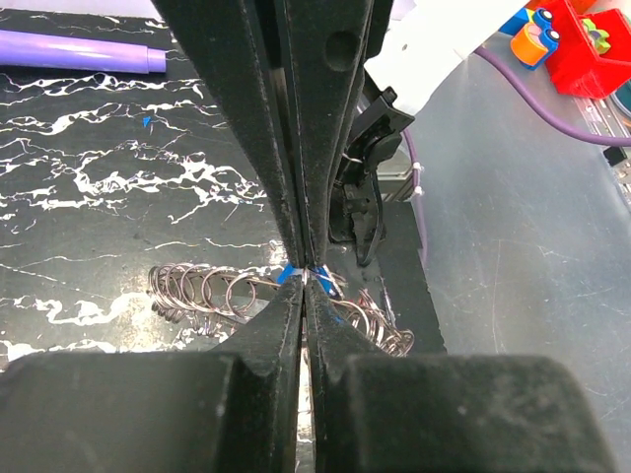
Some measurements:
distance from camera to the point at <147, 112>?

45.6 centimetres

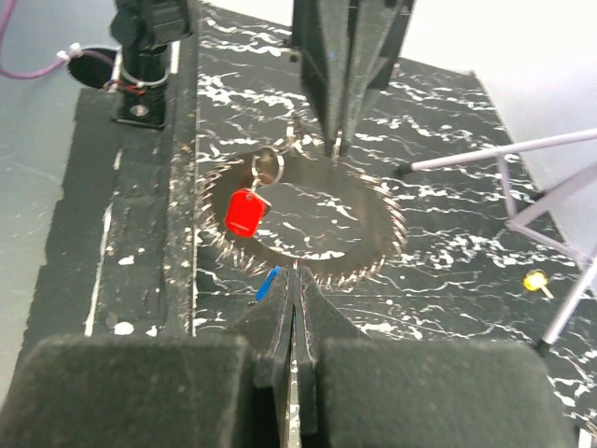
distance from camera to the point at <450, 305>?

53.0 centimetres

